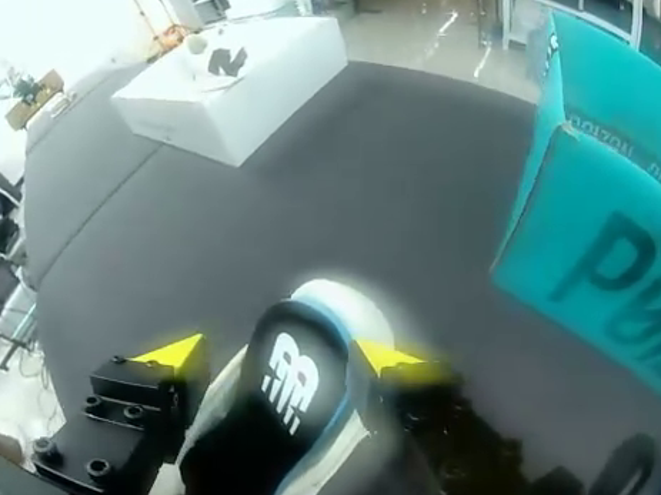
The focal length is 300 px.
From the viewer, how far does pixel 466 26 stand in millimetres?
2167

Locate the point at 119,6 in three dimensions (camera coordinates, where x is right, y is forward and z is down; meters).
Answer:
(-2.805, 2.388, -3.406)

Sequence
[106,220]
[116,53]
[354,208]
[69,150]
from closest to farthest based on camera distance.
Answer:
1. [354,208]
2. [106,220]
3. [69,150]
4. [116,53]

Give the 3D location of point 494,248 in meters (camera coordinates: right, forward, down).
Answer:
(0.150, 0.245, 0.003)

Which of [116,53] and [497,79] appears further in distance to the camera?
[116,53]

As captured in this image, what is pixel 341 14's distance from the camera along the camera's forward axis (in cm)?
260.3

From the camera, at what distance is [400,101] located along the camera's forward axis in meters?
0.376

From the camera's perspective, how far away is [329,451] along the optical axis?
0.369 ft

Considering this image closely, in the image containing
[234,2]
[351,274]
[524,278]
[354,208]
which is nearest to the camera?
[524,278]

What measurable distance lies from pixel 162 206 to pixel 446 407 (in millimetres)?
402

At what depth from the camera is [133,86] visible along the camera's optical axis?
1.513ft

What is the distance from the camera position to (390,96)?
38.9 cm

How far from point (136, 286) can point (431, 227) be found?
0.325 meters

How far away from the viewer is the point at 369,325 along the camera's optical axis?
0.371 ft

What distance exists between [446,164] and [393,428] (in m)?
0.292

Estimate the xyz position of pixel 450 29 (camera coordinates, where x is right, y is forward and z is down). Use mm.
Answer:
(1257, 2168, -2025)

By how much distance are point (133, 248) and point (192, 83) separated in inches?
16.94

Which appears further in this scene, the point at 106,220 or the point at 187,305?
the point at 106,220

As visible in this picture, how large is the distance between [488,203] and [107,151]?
708mm

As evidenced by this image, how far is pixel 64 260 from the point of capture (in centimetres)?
35.3

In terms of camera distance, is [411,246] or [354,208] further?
[354,208]

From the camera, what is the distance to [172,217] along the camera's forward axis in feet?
1.124

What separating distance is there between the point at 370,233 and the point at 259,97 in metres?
0.224
